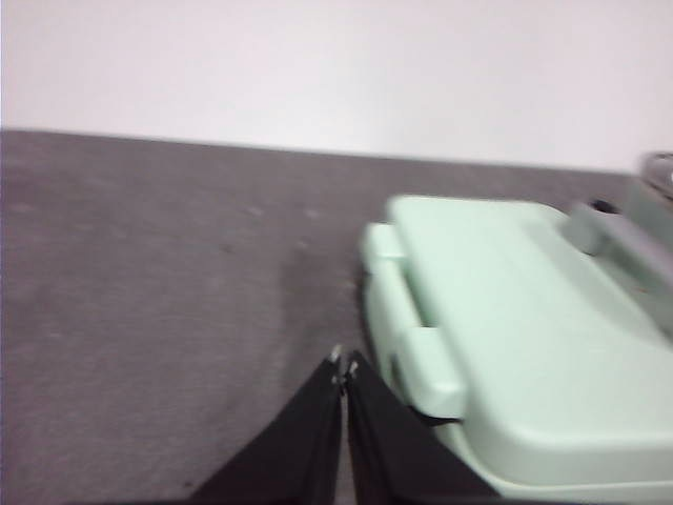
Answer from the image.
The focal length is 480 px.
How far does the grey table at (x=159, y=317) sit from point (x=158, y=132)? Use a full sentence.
In the real scene, point (x=158, y=132) and the grey table at (x=159, y=317) are separated by 15.5 inches, point to point.
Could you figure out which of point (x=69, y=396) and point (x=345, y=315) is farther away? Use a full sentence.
Depth comparison of point (x=69, y=396) and point (x=345, y=315): the farther is point (x=345, y=315).
